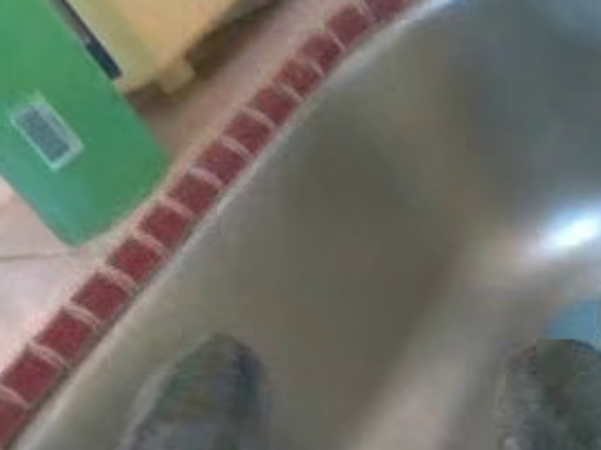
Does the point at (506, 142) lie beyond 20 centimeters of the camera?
Yes.
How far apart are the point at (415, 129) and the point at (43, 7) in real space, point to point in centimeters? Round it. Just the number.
16
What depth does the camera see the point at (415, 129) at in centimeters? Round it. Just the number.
41
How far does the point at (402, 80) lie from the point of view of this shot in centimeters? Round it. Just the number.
40
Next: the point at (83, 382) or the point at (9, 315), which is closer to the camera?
point at (83, 382)
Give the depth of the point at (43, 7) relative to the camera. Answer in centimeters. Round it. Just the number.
35
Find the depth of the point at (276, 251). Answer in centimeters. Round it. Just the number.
37
